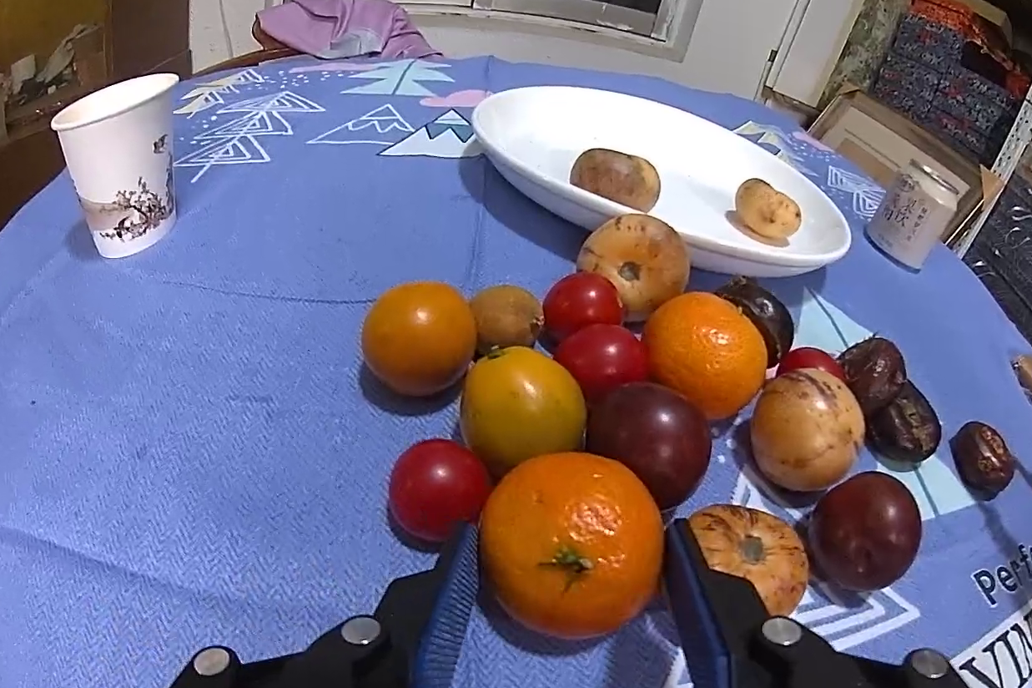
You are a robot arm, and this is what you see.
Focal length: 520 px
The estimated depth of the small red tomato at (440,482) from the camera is 5 inches.
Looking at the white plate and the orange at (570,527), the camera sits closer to the orange.
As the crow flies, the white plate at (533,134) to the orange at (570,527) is 12 inches.
